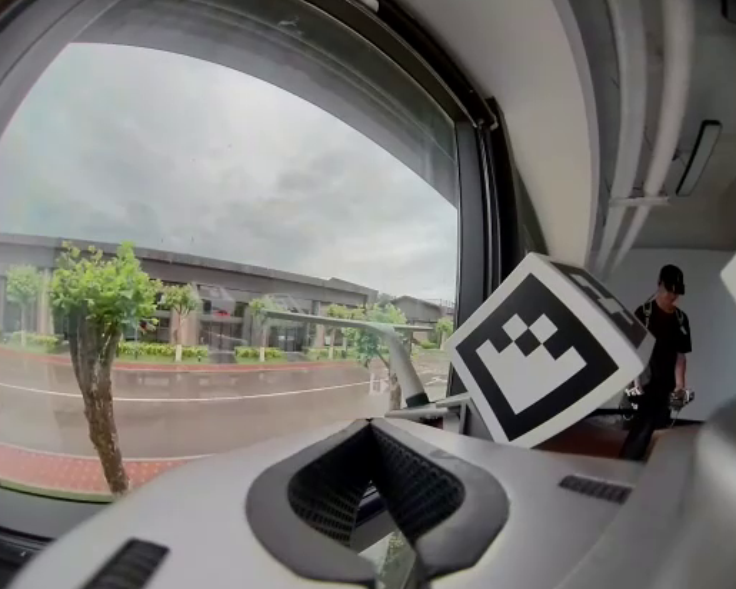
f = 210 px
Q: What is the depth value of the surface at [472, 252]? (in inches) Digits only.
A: 17.1
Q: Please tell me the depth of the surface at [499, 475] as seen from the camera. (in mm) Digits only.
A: 47
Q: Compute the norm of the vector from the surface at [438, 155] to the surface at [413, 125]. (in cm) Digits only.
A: 9.0
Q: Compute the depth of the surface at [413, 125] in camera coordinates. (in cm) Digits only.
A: 40.6
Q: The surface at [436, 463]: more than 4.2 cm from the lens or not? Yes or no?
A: Yes
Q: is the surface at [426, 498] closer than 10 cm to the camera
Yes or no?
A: Yes
